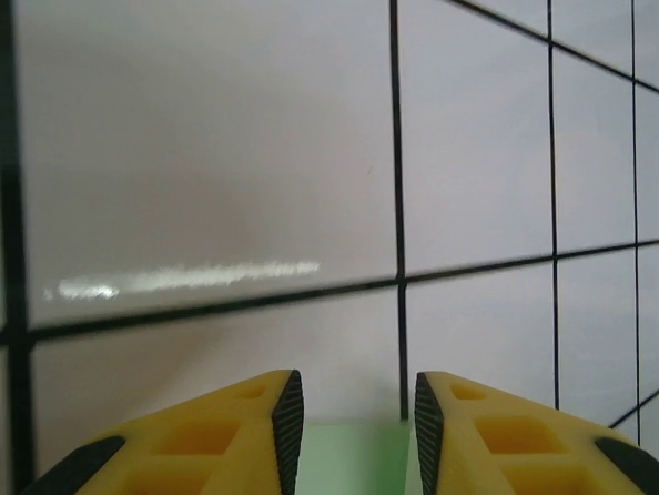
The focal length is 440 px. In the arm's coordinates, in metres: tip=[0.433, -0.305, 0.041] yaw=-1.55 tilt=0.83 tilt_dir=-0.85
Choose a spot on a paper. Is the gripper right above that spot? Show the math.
Paper: at (353, 458)
Where the gripper would land: (287, 362)
Error right in the image ≈ 0.023 m
Error up in the image ≈ -0.032 m
Image right, in the arm's axes = (cos(yaw), sin(yaw)) = (cos(-1.55), sin(-1.55)) = (0.021, -1.000)
Image up, in the arm's axes = (-sin(yaw), cos(yaw)) = (1.000, 0.021)
Move = error right · image right + error up · image up = 0.023 · (0.021, -1.000) + (-0.032) · (1.000, 0.021) = (-0.032, -0.024) m
Goal = tip + move = (0.433, -0.305) + (-0.032, -0.024) = (0.401, -0.329) m
Length of the move = √((-0.032)² + (-0.024)²) = 0.040 m
Lined up (within 0.02 m)? 0.040 ≥ 0.02, so no
